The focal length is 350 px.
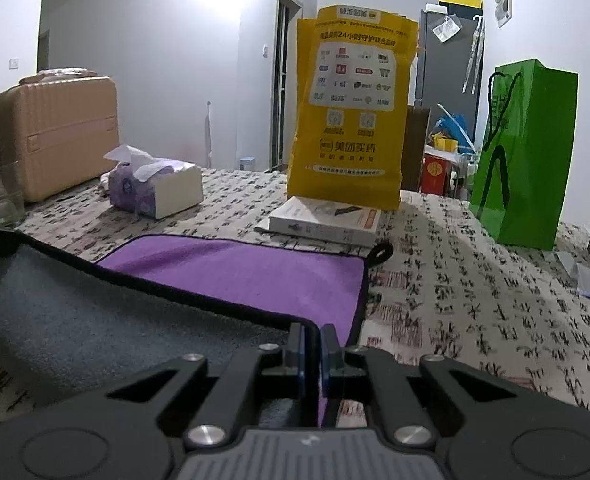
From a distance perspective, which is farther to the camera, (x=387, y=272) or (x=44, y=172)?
(x=44, y=172)

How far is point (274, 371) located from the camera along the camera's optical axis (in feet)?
0.295

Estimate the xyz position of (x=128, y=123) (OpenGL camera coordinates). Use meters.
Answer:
(-1.658, 1.153, -3.074)

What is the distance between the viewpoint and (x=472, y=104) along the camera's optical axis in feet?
8.221

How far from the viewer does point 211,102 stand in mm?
2765

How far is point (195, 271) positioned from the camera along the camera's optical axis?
0.332 m

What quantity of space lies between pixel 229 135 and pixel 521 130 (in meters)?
2.699

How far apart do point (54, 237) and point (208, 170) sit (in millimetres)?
414

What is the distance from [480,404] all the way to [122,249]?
39.7cm

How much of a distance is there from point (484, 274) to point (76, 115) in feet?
2.486

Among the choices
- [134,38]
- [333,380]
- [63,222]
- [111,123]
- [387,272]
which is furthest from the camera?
[134,38]

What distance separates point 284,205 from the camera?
466 millimetres

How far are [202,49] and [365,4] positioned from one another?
254.0 cm

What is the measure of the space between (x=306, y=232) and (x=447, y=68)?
2791mm

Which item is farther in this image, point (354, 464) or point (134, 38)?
point (134, 38)

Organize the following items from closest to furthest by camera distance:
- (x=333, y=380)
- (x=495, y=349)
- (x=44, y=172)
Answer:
(x=333, y=380)
(x=495, y=349)
(x=44, y=172)

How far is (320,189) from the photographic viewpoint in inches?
20.54

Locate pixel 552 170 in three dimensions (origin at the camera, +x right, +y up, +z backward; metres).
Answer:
(0.349, 0.099, -0.377)

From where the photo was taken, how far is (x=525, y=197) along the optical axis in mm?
402

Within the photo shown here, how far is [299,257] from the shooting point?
1.198 ft

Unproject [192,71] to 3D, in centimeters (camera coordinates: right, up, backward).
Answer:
(-90.6, 145.6, -270.9)

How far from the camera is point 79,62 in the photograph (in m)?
2.999
